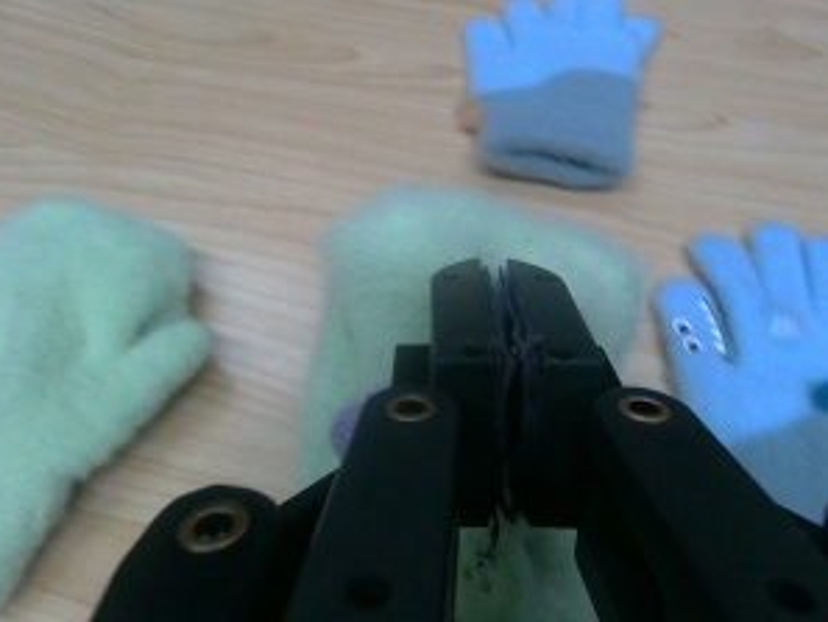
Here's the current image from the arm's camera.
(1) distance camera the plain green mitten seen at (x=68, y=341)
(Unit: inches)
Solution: 6.7 inches.
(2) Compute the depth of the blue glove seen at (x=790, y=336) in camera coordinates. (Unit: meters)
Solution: 0.189 meters.
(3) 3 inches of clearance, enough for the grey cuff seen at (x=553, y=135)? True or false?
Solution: True.
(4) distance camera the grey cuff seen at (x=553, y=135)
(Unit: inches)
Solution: 8.8 inches.
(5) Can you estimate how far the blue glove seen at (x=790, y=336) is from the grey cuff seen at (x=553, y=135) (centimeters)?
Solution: 10.4 centimeters.
